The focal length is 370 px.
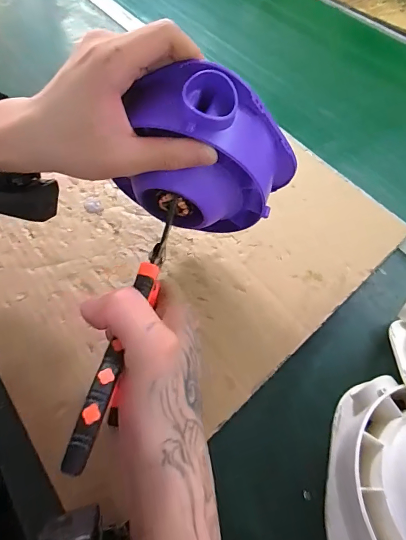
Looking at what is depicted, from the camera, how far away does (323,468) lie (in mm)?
303

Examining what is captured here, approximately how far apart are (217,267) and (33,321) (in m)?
0.169

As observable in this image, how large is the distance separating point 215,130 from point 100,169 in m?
0.080

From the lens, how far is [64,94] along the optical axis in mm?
218

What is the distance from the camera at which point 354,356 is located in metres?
0.345

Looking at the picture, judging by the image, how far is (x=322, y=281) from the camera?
1.194ft

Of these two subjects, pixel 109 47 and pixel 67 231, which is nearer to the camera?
pixel 109 47

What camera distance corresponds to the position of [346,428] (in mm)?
309

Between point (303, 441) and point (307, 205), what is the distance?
23.1cm

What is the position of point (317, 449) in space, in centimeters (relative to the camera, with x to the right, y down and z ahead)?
(8.9, 13.3, 30.9)

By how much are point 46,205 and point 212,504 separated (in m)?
0.232

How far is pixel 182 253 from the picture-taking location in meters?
0.378

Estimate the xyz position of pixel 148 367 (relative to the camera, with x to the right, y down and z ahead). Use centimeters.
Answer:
(-2.6, 4.6, 19.9)

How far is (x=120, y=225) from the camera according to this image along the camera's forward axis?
0.394m

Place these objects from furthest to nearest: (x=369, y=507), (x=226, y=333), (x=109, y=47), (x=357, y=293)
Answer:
(x=357, y=293), (x=226, y=333), (x=369, y=507), (x=109, y=47)

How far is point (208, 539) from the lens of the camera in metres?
0.206

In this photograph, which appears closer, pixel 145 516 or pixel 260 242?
pixel 145 516

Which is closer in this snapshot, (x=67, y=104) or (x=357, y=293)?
(x=67, y=104)

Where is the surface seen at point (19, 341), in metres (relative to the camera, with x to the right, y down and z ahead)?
(-0.152, 0.054, 0.334)

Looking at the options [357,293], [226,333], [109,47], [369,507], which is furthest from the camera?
[357,293]

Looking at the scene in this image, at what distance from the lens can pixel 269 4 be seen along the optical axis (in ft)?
2.320

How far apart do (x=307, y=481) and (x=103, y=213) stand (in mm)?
299

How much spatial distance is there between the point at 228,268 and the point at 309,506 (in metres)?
0.190
